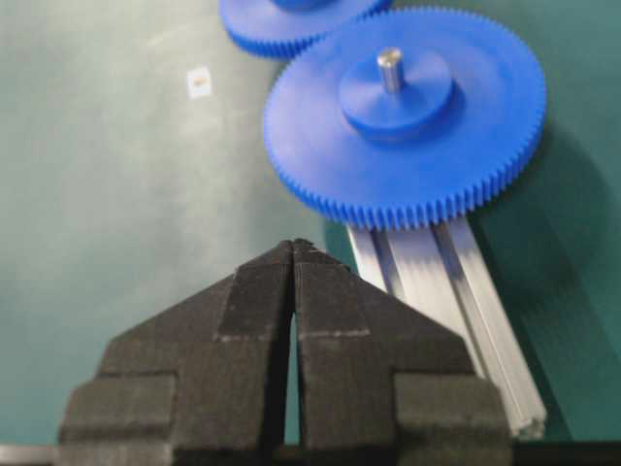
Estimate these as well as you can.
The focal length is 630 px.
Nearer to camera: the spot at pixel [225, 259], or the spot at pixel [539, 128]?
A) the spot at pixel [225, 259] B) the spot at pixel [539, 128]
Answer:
B)
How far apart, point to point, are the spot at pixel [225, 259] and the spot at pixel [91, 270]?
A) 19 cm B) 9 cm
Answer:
B)
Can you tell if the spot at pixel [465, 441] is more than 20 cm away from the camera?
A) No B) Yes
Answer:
A)
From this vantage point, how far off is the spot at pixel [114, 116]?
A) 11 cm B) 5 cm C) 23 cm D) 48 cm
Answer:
D)
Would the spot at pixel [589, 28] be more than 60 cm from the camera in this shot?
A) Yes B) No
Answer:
B)
